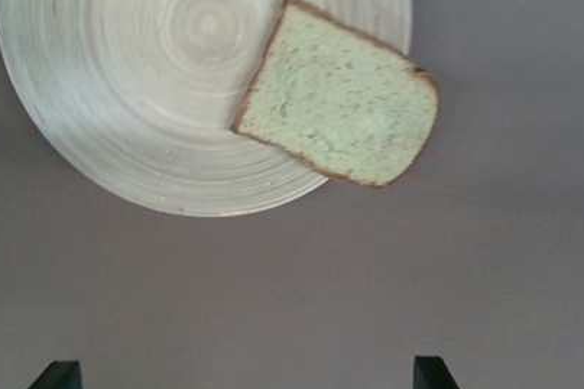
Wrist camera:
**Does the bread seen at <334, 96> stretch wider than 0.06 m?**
Yes

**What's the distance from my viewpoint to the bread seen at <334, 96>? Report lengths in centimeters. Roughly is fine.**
About 43 cm

